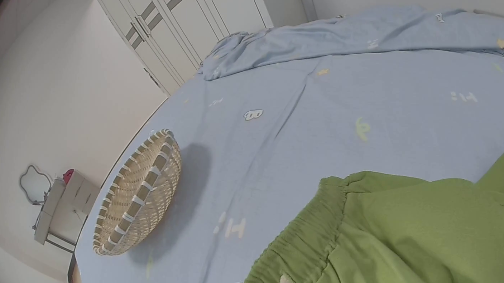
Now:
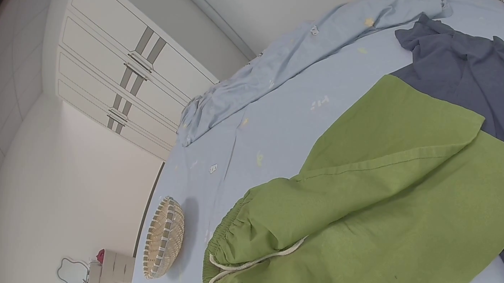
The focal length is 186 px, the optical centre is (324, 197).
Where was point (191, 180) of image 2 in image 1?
[208, 121]
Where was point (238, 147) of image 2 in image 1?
[311, 100]
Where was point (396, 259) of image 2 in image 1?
out of view
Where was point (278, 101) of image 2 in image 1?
[386, 67]
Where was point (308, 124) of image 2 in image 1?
[453, 116]
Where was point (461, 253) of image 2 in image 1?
out of view
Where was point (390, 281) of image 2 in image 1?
out of view
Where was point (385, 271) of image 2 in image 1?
out of view
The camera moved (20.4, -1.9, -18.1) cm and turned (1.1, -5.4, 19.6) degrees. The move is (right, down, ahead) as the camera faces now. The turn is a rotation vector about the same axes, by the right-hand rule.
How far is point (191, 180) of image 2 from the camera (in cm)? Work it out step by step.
In image 1: (208, 121)
Lens distortion: too large to triangulate
Estimated depth ≈ 62.8 cm
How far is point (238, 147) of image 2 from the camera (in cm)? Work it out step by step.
In image 1: (311, 100)
Lens distortion: too large to triangulate
Estimated depth ≈ 52.3 cm
